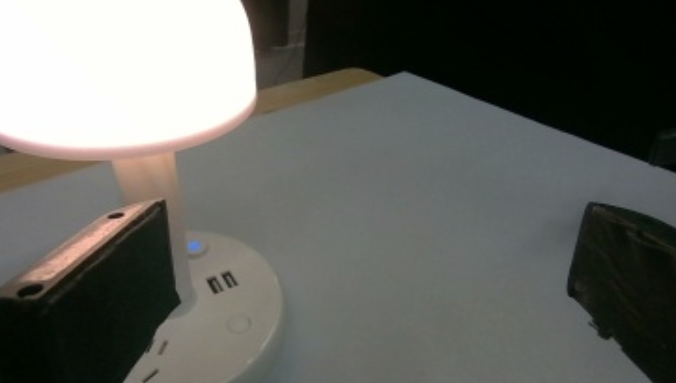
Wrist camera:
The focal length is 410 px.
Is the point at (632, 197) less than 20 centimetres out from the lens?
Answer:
no
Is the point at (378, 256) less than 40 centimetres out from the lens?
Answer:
yes
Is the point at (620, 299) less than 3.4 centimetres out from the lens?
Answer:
no
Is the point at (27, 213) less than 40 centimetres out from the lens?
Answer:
yes
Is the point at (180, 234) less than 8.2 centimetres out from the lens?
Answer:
no
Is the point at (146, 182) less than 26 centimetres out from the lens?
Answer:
yes
